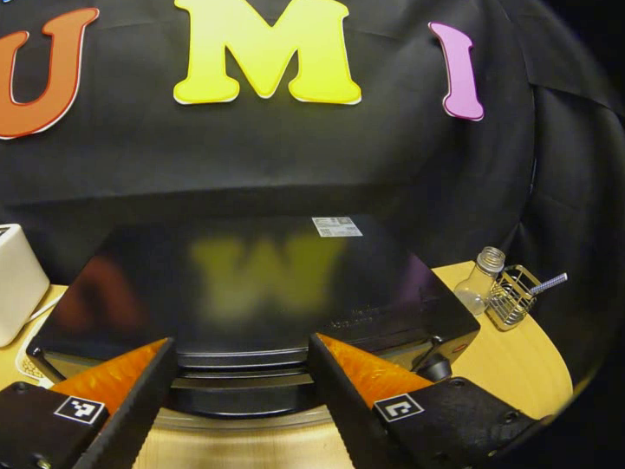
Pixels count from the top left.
What's the z-distance of the point at (186, 359) from the camera? No need to be exact. Reply in plain English.
Answer: I'd say 131 mm.
Give the depth of the glossy black electric oven seen at (247, 290) relative to the camera. No need to be exact. Reply in plain English.
Answer: Close to 195 mm.
How far is the point at (292, 427) from me, looking through this camera? No need to be exact. Reply in plain English.
Answer: The point at (292, 427) sits about 230 mm away.
How far is the glossy black electric oven seen at (247, 290) from the point at (328, 425)? No need to be exact. Reply in plain English.
Answer: 208 mm or so.
I'd like to know which is nearer the camera: the point at (328, 425) or the point at (388, 128). Reply in plain English.
Answer: I'd say the point at (328, 425).
